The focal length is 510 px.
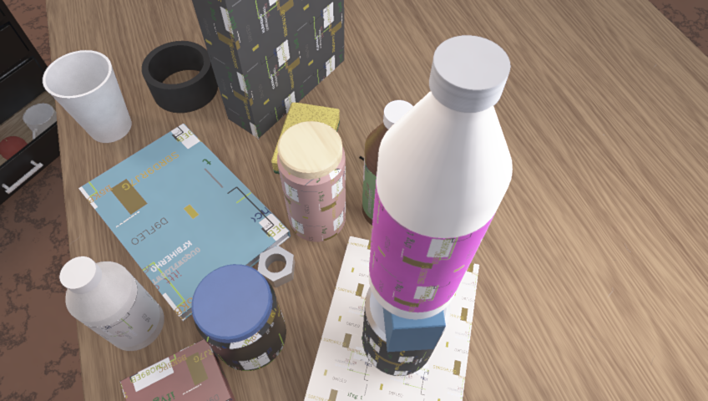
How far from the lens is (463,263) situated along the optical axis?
29.5cm

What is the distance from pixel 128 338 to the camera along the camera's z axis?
0.512m

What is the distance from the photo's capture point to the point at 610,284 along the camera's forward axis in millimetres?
589

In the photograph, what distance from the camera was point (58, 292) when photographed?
1361 mm

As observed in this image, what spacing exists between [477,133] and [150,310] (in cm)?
42.9

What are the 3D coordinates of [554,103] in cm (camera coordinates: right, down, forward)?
(29.2, -14.2, 73.5)

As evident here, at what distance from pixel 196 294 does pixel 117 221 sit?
0.703 ft

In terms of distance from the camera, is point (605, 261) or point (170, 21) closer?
point (605, 261)

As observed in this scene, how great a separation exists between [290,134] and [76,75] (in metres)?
0.343

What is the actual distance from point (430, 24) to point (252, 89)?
0.352 meters

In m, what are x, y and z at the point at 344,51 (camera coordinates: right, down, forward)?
(-0.014, -0.224, 0.760)

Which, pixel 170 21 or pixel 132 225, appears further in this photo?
pixel 170 21

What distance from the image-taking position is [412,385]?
19.87 inches

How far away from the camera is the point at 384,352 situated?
450 millimetres

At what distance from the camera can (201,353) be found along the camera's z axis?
51.6 cm

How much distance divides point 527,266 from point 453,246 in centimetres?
37.3

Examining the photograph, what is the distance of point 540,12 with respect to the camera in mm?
840

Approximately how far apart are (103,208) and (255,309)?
11.31 inches

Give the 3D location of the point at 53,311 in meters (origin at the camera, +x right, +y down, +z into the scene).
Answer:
(-0.795, 0.292, 1.334)

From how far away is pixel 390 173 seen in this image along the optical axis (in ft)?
0.795

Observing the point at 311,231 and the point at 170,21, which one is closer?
the point at 311,231
